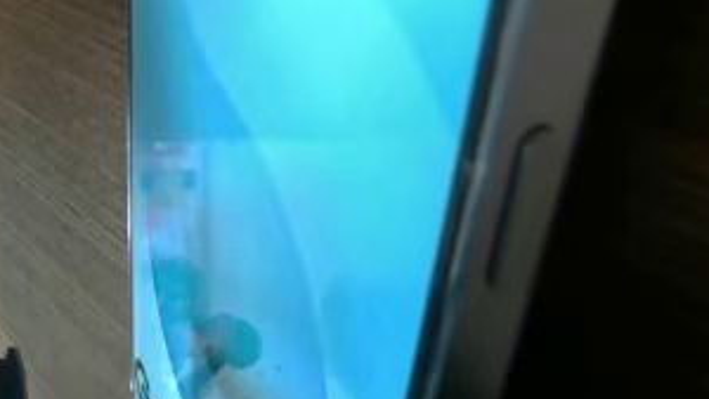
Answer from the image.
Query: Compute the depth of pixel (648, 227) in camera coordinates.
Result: Approximately 0.072 meters.
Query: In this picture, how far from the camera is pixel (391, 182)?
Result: Approximately 0.069 meters.
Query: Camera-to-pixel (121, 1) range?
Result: Approximately 0.113 meters.
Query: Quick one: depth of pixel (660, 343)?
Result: Approximately 0.075 meters.
